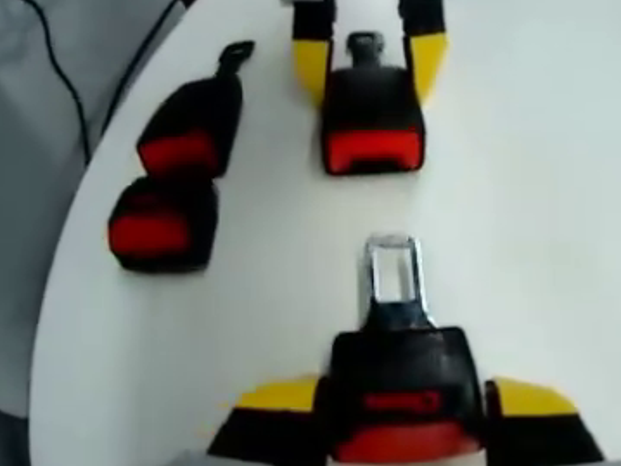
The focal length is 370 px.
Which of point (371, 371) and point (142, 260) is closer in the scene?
point (371, 371)

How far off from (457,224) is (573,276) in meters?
0.063

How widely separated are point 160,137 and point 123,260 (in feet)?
0.214

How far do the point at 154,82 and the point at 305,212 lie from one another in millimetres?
202

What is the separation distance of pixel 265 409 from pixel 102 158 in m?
0.221

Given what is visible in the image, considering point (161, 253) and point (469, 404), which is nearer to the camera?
point (469, 404)

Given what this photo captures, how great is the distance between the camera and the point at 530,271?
144 millimetres

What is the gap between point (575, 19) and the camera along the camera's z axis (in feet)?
0.927

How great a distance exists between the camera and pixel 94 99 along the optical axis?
0.866 ft

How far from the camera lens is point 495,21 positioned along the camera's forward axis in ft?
0.903

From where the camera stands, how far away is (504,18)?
0.917 feet

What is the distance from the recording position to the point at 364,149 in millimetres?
169

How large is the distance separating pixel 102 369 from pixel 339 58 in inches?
9.92

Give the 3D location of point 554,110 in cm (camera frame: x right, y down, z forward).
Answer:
(16.3, -8.6, 19.9)

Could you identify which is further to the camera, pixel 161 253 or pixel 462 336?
pixel 161 253

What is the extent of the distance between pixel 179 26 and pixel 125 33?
0.067m

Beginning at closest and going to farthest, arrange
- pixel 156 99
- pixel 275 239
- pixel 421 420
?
pixel 421 420
pixel 275 239
pixel 156 99

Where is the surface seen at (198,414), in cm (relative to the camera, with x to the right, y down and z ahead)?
(-5.0, 7.4, 13.4)

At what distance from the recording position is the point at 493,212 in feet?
0.536

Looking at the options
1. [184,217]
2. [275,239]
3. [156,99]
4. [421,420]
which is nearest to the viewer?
[421,420]

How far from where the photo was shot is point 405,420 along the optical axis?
0.099 meters

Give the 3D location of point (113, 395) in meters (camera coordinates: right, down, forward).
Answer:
(-0.097, 0.074, 0.142)

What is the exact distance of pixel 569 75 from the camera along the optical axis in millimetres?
221
